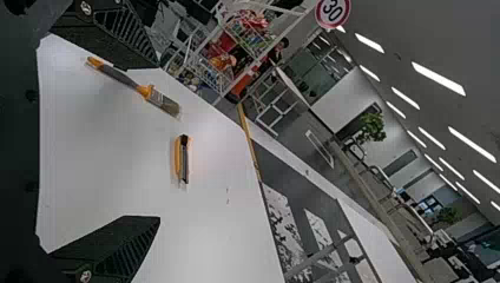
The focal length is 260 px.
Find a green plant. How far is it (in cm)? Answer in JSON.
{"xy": [374, 133], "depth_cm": 700.9}
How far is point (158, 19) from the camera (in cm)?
363.5
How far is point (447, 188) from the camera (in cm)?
730.4
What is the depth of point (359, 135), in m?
7.088
